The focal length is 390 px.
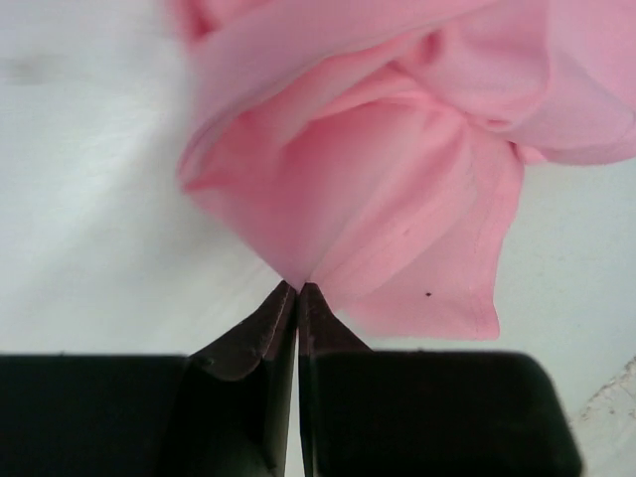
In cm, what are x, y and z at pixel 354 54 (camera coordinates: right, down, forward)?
(1.7, -8.1, 16.4)

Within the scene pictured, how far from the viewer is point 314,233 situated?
0.199m

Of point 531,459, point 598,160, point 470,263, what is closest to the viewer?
point 531,459

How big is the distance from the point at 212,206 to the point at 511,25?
160 mm

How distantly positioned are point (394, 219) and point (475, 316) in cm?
10.0

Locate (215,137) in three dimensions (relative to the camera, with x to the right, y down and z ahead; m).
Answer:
(-0.045, -0.049, 0.176)

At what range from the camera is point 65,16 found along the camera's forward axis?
0.152m

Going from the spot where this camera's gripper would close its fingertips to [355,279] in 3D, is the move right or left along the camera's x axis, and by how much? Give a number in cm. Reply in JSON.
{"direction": "right", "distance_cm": 2.8}

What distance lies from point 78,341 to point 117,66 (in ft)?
0.452

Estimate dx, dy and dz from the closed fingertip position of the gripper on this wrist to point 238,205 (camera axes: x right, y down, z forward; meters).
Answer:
(-0.032, -0.036, 0.042)

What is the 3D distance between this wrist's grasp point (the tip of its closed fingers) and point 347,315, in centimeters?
9.0

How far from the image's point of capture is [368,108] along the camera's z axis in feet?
0.613

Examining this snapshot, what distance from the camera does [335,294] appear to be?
0.210 meters

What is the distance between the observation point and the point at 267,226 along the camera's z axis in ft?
0.648

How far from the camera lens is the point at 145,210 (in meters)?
0.186

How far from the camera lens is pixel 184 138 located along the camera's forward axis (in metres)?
0.178

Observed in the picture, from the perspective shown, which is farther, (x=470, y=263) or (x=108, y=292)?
(x=470, y=263)

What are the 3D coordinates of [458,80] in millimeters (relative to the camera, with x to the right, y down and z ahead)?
(66, -75, 176)

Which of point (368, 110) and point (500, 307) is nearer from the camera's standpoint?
point (368, 110)

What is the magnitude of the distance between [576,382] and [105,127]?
38.1 centimetres

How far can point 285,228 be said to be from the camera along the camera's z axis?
198 mm

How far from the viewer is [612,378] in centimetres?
32.7

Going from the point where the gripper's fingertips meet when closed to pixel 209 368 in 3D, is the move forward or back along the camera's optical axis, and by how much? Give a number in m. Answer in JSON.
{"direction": "back", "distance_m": 0.116}

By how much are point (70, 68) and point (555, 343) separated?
34.9 centimetres

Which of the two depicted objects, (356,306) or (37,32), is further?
(356,306)

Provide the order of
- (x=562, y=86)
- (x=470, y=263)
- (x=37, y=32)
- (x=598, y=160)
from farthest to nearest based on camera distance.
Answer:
(x=470, y=263) > (x=598, y=160) > (x=562, y=86) > (x=37, y=32)

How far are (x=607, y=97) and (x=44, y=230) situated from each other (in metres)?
0.273
